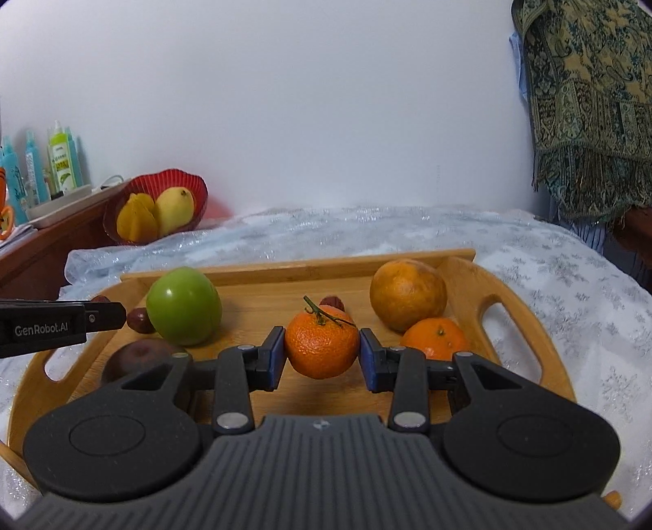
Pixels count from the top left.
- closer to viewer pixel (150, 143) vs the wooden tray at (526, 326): the wooden tray at (526, 326)
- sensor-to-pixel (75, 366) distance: 18.2 cm
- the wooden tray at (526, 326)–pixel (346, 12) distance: 63.0 cm
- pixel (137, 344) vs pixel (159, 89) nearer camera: pixel (137, 344)
